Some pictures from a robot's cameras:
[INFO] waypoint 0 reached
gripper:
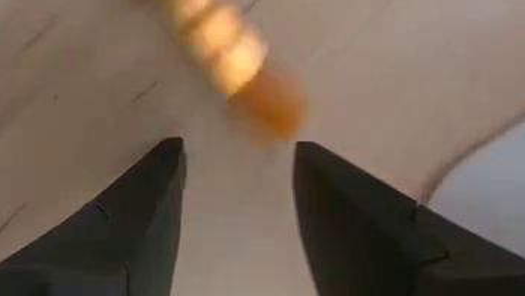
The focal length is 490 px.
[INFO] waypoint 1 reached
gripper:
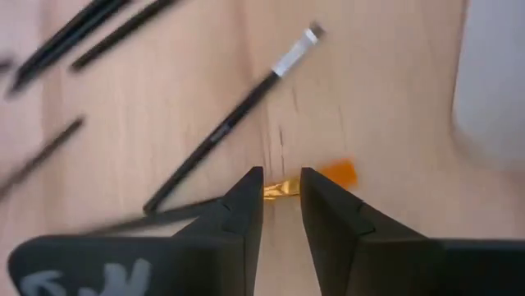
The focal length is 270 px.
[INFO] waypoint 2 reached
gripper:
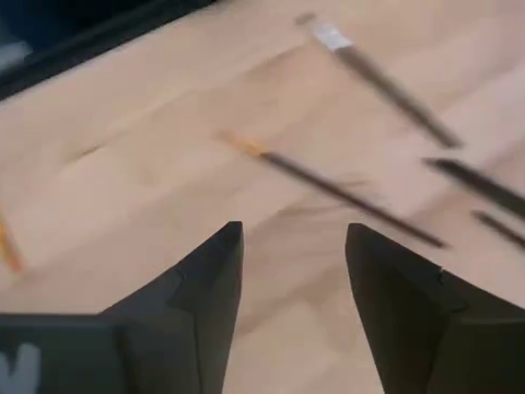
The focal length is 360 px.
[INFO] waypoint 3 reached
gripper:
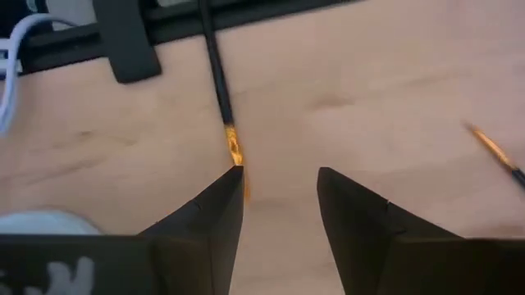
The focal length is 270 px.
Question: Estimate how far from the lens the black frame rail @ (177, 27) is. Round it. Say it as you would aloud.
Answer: Sixteen centimetres.

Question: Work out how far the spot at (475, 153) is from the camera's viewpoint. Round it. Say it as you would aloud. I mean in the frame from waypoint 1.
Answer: Thirteen centimetres.

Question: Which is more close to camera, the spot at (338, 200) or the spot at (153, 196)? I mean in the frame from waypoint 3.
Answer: The spot at (338, 200).

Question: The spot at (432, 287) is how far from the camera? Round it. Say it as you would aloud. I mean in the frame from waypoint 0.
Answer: Six centimetres.

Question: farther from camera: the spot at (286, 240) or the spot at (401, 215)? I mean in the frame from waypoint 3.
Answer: The spot at (286, 240).

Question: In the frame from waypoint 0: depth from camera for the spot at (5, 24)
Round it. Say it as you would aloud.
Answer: Eight centimetres.

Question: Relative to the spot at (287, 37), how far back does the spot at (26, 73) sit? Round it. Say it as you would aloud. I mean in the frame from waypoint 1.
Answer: Two centimetres.

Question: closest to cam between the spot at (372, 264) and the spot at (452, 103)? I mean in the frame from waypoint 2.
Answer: The spot at (372, 264).

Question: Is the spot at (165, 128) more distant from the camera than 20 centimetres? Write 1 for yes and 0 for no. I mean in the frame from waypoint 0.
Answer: 0

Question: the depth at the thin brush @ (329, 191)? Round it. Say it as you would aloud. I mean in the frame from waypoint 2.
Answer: Twenty-three centimetres.

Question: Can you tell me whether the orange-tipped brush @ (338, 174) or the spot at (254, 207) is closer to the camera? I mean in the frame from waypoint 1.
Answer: The spot at (254, 207).

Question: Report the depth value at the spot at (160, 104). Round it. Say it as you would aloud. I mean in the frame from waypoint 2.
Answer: Twenty-three centimetres.

